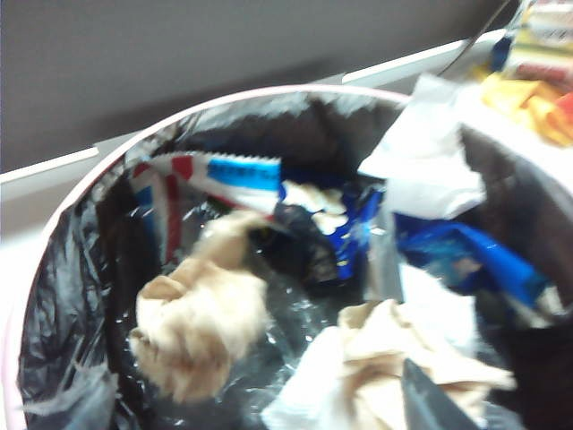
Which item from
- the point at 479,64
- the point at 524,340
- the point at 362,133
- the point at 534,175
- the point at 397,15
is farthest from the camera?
the point at 479,64

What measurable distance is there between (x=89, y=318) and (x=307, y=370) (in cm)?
8.1

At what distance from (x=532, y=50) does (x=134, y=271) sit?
70.7cm

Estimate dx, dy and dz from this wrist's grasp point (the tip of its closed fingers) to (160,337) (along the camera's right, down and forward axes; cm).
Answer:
(-3.7, 0.4, 4.6)

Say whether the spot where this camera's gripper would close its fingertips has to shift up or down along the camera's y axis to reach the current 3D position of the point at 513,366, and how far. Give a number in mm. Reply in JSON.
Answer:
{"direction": "down", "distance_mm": 29}

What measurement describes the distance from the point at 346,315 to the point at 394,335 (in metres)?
0.021

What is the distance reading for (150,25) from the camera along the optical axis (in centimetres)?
46.0

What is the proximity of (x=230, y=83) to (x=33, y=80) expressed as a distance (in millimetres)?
236

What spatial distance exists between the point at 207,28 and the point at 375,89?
1.027ft

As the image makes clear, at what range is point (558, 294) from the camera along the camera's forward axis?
178 mm

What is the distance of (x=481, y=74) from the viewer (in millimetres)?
719

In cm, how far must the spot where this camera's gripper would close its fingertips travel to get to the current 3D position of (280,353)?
6.5

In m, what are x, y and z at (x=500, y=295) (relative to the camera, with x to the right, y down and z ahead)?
(0.094, 0.036, 0.186)

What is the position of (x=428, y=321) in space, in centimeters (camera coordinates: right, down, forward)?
(5.8, 4.6, 17.7)

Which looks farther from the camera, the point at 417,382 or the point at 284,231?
the point at 284,231

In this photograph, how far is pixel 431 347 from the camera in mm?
144

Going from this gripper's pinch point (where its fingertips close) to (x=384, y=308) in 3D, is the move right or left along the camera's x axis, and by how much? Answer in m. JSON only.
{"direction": "right", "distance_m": 0.044}

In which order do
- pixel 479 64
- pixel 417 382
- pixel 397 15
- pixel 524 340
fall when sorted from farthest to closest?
pixel 479 64
pixel 397 15
pixel 524 340
pixel 417 382

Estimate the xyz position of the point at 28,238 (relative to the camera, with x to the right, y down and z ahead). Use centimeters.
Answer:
(-31.0, 2.6, 47.6)

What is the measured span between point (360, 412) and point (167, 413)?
0.072 m

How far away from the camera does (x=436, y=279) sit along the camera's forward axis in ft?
0.660

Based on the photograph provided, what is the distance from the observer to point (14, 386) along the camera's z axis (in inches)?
5.06

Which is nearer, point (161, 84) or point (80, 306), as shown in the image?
point (80, 306)

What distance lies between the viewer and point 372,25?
2.045 ft

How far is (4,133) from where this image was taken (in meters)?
0.467

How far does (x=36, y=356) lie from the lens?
0.135m

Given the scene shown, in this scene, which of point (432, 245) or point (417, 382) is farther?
point (432, 245)
